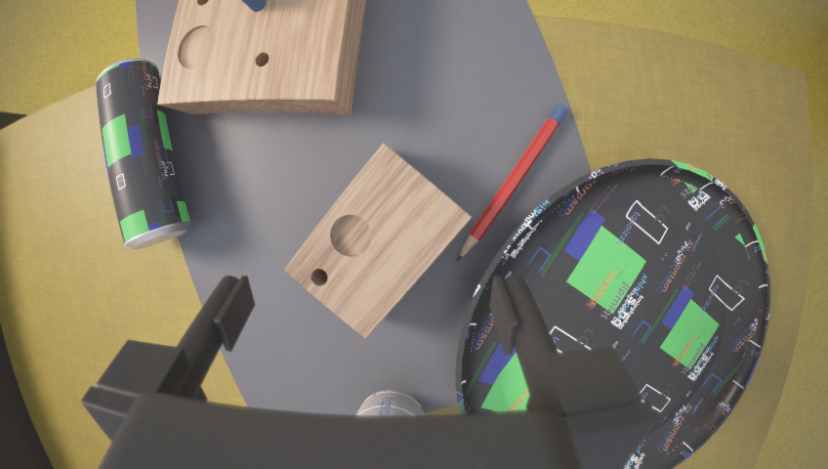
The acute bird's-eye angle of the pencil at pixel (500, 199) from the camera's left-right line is 55°.
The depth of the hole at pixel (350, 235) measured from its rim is 0.5 centimetres.
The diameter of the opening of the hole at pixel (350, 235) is 2.3 centimetres.
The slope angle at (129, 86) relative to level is 44°.
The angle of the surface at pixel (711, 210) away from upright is 51°.
